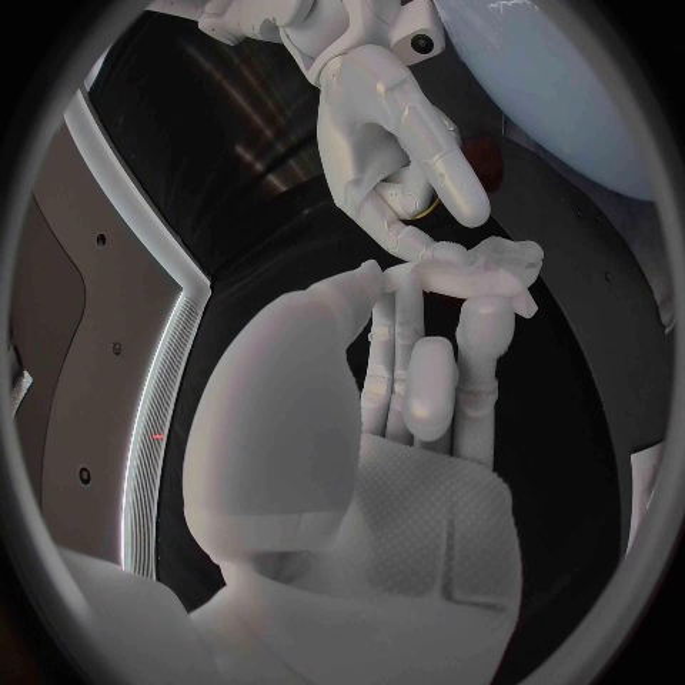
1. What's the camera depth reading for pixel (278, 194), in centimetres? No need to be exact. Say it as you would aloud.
ninety-seven centimetres
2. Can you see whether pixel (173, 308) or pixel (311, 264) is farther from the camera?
pixel (173, 308)
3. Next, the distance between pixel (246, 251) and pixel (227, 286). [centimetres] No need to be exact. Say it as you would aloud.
twenty-three centimetres
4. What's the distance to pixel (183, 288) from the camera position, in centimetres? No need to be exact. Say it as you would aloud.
one hundred six centimetres
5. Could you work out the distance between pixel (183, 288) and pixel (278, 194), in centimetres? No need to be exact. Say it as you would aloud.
eighty-five centimetres
